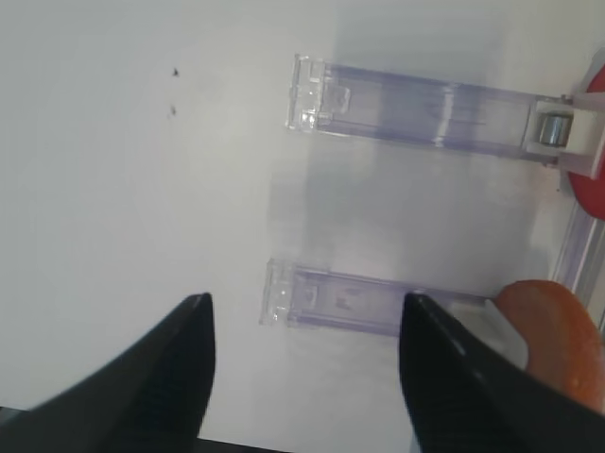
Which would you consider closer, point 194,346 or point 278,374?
point 194,346

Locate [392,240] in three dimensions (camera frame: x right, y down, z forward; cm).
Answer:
(5.1, 2.0, 26.7)

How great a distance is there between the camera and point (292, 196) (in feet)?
0.862

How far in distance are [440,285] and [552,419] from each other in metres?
0.211

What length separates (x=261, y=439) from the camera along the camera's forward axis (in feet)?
0.981

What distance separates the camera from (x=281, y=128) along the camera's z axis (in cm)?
25.4

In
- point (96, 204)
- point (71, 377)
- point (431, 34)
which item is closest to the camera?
point (431, 34)

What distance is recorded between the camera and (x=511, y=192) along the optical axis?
258mm

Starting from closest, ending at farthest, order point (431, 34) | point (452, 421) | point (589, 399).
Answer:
point (452, 421), point (589, 399), point (431, 34)

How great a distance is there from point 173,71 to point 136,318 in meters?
0.147

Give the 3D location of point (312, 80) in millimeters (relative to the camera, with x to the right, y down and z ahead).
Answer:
(5, -67, 248)

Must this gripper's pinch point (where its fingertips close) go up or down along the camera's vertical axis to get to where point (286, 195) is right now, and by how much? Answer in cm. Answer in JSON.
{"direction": "up", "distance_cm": 3.3}

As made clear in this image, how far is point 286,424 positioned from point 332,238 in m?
0.126

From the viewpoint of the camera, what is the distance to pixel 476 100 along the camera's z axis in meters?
0.247

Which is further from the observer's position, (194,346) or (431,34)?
(431,34)

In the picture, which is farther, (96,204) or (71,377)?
(71,377)

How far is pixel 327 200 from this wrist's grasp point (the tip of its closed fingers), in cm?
14.6

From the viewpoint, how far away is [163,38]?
9.68 inches

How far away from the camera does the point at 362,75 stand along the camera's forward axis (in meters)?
0.247

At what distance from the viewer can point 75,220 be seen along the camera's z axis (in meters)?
0.269

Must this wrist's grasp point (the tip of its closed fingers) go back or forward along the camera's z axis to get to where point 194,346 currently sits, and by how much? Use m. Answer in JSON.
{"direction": "back", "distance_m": 0.022}

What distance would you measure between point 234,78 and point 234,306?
132 millimetres

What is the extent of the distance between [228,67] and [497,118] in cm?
14.6

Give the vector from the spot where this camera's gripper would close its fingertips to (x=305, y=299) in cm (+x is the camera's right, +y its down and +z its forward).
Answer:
(0.0, 2.8, 15.5)

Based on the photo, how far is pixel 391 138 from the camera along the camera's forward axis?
0.254 m

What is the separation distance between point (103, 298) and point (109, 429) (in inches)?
9.37

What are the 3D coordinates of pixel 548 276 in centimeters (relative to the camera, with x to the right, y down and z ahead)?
(14.1, 4.1, 26.9)
